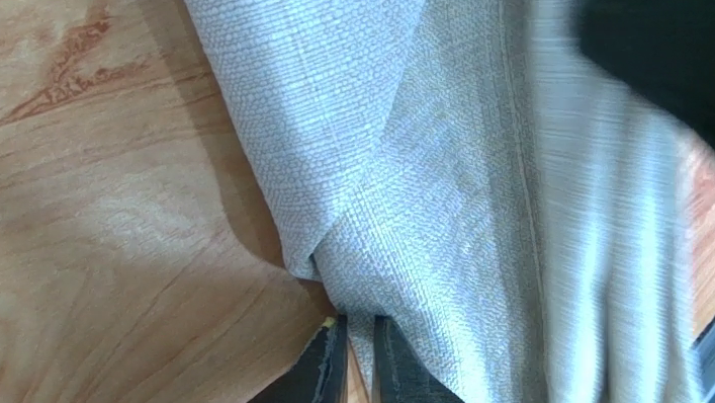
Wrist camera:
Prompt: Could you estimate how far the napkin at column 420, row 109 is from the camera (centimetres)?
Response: That's 15.2 centimetres.

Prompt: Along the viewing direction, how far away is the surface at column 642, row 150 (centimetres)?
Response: 18.7 centimetres from the camera.

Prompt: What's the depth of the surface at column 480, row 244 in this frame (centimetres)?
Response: Close to 17.0 centimetres.

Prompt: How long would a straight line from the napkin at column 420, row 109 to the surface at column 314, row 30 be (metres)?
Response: approx 0.043 metres

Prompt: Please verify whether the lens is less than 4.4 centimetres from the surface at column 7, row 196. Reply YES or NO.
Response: NO.

